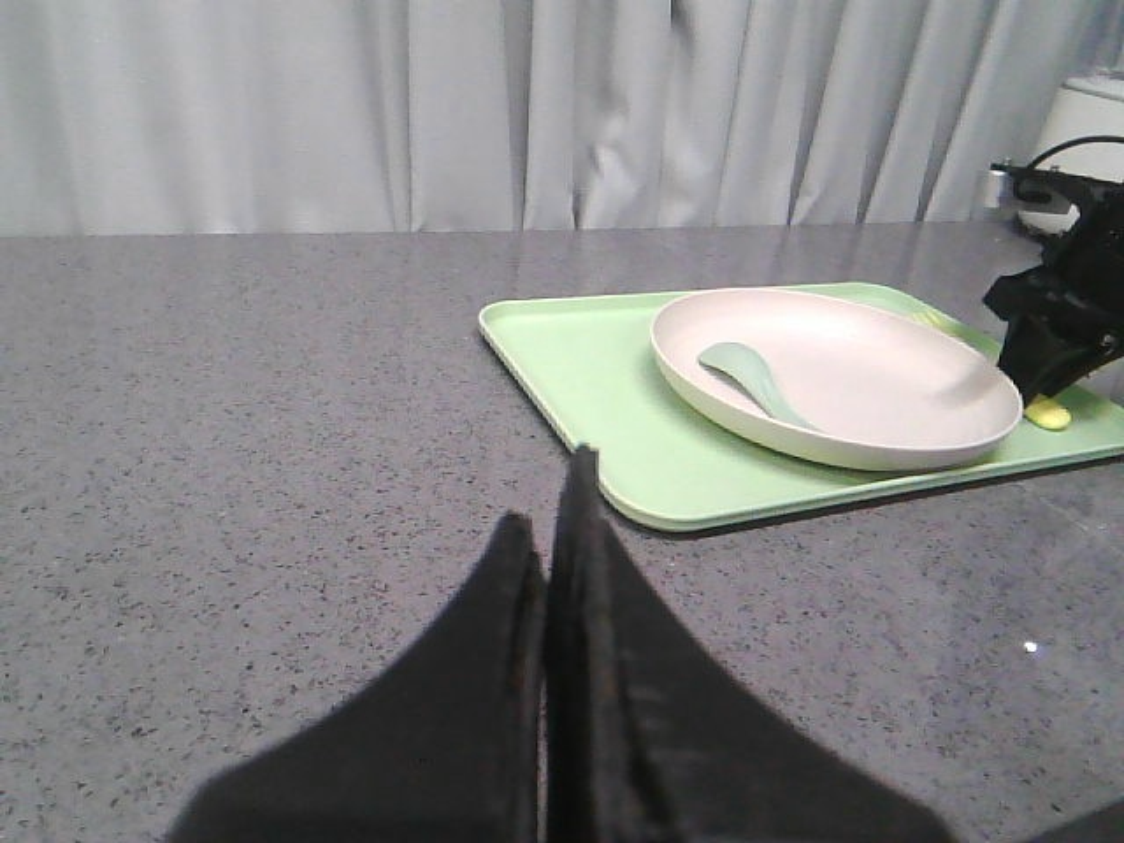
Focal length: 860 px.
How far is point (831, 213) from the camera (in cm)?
97.1
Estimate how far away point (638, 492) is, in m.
0.436
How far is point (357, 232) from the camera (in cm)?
76.9
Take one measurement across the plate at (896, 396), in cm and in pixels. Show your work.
True size ~ 21.4 cm
Opposite edges: (650, 335), (1013, 426)
Size in pixels = sqrt((1013 - 650)**2 + (426 - 335)**2) = 374 px
